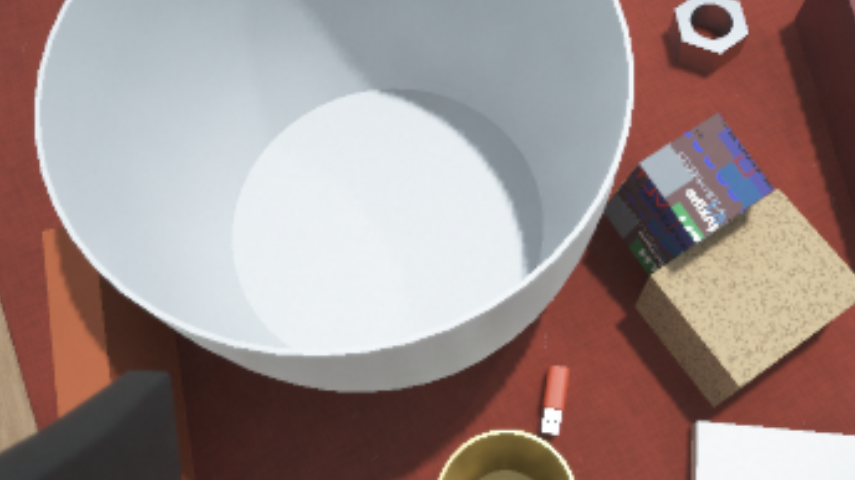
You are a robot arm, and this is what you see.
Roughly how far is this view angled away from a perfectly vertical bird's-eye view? 23 degrees
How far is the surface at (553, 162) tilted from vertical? 20 degrees
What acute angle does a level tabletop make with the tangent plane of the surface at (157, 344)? 90 degrees
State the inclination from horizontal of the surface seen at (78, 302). 0 degrees
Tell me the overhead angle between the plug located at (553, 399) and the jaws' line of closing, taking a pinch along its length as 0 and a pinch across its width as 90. 82 degrees
